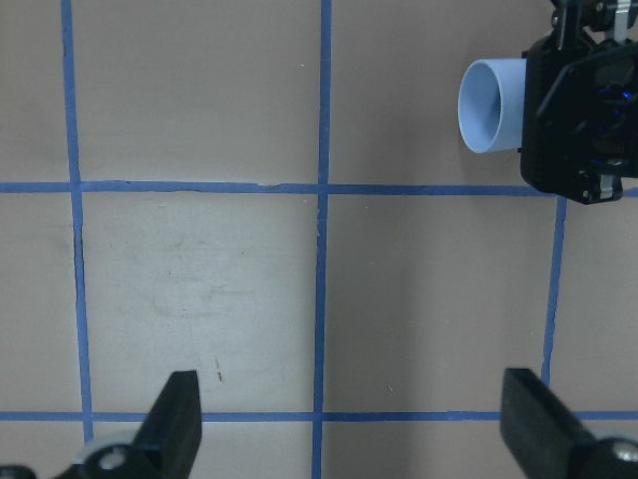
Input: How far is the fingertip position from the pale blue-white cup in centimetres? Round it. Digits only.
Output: 35
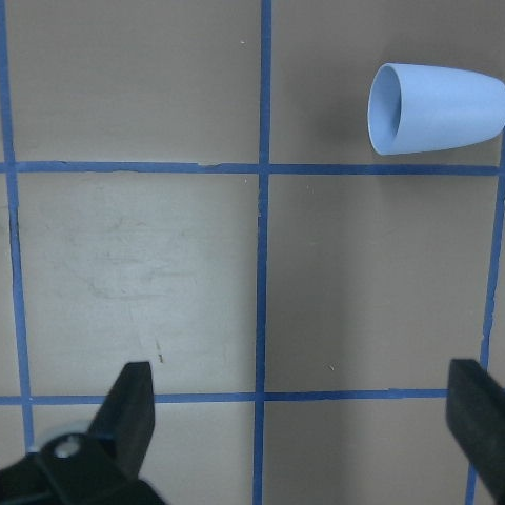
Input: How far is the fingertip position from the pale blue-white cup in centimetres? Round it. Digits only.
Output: 31
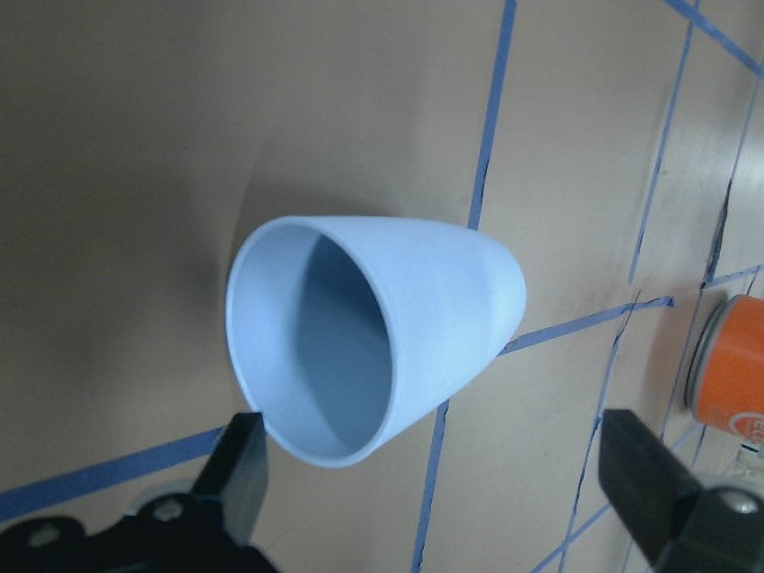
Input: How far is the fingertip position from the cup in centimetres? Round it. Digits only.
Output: 9
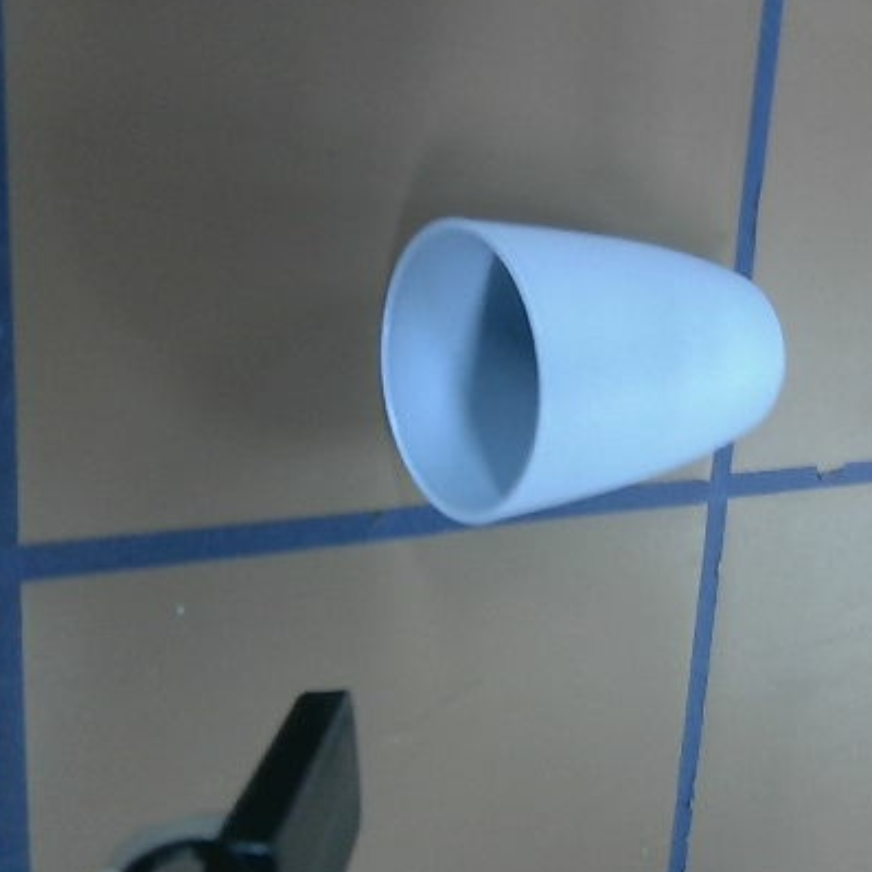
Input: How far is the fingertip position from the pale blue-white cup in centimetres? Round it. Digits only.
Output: 12
